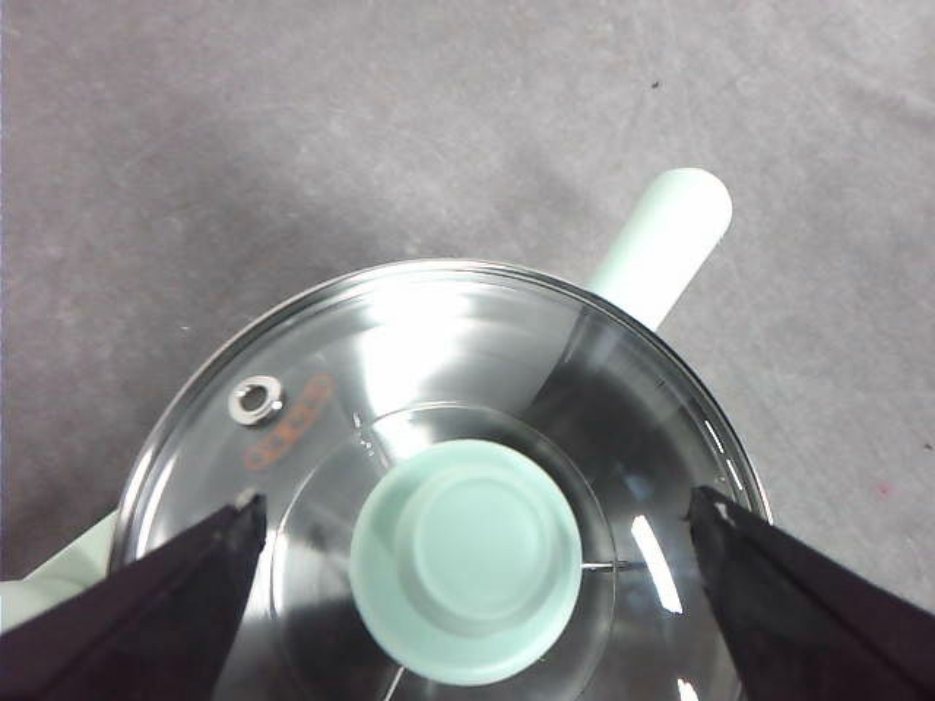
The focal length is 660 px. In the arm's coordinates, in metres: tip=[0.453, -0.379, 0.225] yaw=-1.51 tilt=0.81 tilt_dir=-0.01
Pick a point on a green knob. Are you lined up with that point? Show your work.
Green knob: pixel (468, 561)
Going straight down, the gripper lands at: (483, 510)
Error right in the picture ≈ -0.003 m
Error up in the picture ≈ -0.009 m
Picture right, in the arm's axes = (cos(yaw), sin(yaw)) = (cos(-1.51), sin(-1.51)) = (0.061, -0.998)
Picture up, in the arm's axes = (-sin(yaw), cos(yaw)) = (0.998, 0.061)
Move = error right · picture right + error up · picture up = -0.003 · (0.061, -0.998) + (-0.009) · (0.998, 0.061) = (-0.009, 0.002) m
New position = tip + move = (0.453, -0.379) + (-0.009, 0.002) = (0.444, -0.377) m
Length of the move = √((-0.009)² + 0.002²) = 0.009 m
Lined up (within 0.02 m)? 0.009 < 0.02, so yes
